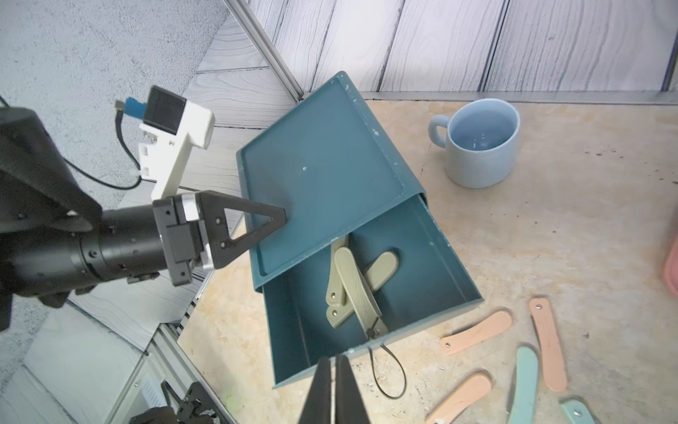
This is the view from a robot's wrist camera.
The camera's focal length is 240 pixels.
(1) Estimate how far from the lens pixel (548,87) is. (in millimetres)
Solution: 404 mm.
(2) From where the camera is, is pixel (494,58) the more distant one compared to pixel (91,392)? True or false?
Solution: False.
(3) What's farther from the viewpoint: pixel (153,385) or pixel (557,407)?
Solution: Pixel (153,385).
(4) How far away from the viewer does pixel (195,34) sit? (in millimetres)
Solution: 530 mm.
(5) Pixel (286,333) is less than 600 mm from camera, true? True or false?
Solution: True.
